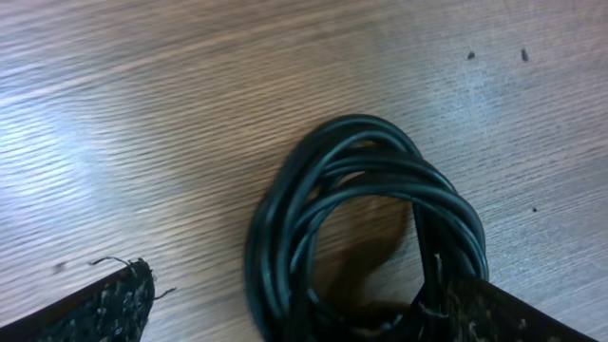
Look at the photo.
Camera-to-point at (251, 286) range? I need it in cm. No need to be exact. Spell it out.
fourteen centimetres
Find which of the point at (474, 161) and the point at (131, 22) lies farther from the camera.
the point at (474, 161)
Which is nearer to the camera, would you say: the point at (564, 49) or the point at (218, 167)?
the point at (218, 167)
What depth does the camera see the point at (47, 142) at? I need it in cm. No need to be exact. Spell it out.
twelve centimetres
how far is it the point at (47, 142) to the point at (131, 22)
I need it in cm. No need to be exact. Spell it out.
six centimetres
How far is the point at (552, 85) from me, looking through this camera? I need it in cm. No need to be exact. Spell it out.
seventeen centimetres
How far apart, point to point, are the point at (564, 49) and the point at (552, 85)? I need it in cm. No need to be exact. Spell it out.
two centimetres
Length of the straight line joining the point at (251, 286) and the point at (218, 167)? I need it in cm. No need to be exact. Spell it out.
six centimetres
